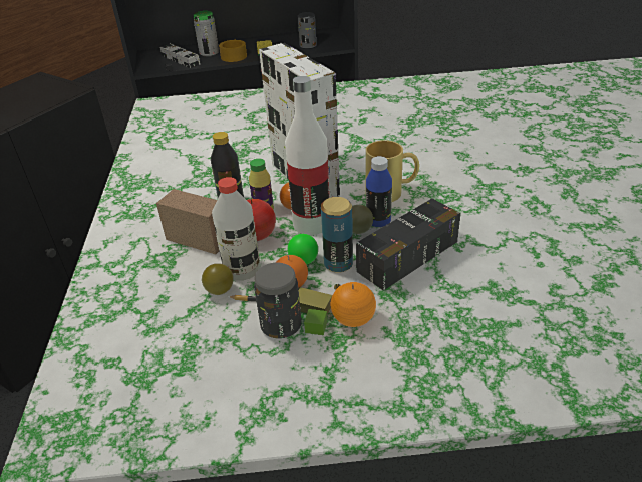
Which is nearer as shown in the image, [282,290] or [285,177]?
[282,290]

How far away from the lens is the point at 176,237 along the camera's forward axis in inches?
45.30

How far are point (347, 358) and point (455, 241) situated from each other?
34.4cm

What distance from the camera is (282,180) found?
1.323 m

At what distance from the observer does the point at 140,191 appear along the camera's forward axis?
131.5 centimetres

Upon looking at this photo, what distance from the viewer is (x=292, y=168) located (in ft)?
3.545

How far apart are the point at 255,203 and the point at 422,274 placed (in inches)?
13.26

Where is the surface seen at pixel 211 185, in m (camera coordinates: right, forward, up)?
(-0.243, 1.321, 0.123)

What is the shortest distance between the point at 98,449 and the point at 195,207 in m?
0.455

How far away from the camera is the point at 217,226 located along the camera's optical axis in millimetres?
1004

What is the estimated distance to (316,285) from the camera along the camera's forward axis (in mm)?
1046

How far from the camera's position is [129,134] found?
5.030ft

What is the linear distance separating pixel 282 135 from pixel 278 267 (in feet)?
1.426

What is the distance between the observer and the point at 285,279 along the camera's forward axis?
89.6 cm

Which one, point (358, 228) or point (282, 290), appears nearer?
point (282, 290)

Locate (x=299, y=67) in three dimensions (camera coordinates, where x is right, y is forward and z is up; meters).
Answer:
(-0.041, 1.122, 0.326)

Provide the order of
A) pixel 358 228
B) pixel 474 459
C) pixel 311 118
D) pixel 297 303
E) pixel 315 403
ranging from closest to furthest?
pixel 315 403 → pixel 297 303 → pixel 311 118 → pixel 358 228 → pixel 474 459

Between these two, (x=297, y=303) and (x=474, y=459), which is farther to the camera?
(x=474, y=459)

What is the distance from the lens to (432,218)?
107.0 centimetres

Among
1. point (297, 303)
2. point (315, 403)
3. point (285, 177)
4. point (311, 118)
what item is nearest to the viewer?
point (315, 403)

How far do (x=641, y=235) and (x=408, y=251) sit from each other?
0.457m

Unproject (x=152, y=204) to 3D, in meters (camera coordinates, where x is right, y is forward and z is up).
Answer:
(-0.359, 1.272, 0.078)

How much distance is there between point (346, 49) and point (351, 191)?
117.8cm
